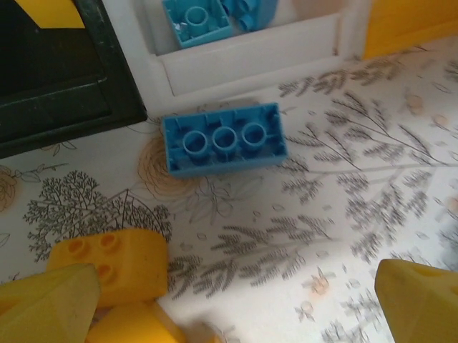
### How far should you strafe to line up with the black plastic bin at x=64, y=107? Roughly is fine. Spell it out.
Left: three inches.

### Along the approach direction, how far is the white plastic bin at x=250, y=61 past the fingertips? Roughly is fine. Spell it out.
Three inches.

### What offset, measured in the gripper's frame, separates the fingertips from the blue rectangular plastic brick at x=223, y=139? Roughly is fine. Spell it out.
Left: zero inches, then up: one inch, then forward: three inches.

